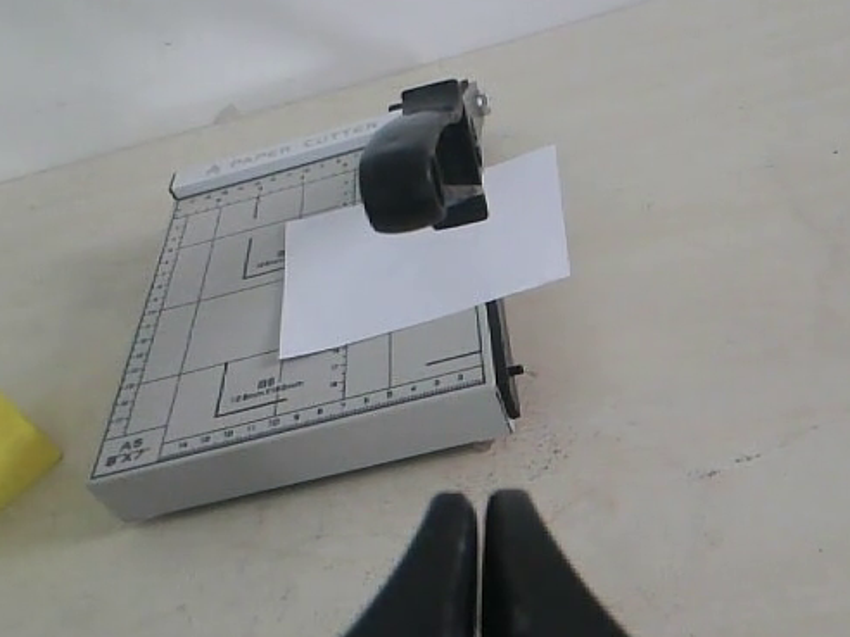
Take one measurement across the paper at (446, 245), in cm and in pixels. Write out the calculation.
Real size ≈ 13.8 cm
Endpoints: (284, 293), (562, 212)
Size in the image = √((562 − 284)² + (293 − 212)²) = 290 px
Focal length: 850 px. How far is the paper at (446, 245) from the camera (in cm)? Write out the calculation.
Distance = focal length × real size / size in the image = 850 × 13.8 / 290 = 40.4 cm
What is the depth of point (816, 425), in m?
0.323
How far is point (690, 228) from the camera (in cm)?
41.8
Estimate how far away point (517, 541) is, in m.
0.100
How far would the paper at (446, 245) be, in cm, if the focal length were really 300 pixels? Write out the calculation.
Distance = focal length × real size / size in the image = 300 × 13.8 / 290 = 14.3 cm
